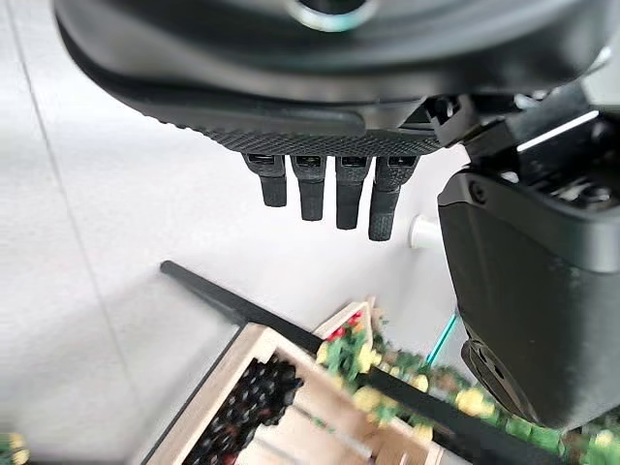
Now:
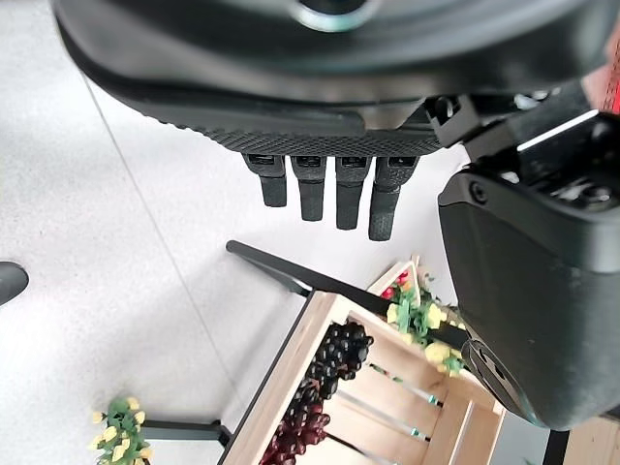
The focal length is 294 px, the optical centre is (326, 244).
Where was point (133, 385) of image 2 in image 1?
[20, 417]
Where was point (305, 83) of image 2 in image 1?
on the gripper
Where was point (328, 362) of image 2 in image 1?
[249, 405]
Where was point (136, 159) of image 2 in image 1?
[67, 159]
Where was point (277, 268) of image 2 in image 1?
[212, 295]
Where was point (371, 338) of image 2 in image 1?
[301, 380]
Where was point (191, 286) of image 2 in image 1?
[110, 307]
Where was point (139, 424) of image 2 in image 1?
[21, 464]
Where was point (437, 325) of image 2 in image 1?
[366, 370]
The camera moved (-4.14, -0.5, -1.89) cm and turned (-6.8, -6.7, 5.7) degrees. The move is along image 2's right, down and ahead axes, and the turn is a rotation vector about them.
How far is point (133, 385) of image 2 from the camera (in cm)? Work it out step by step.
In image 1: (20, 417)
Lens distortion: too large to triangulate
Estimated depth ≈ 62.1 cm
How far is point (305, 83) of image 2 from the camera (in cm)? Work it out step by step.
In image 1: it moves with the camera, so can't triangulate
Estimated depth ≈ 4.9 cm
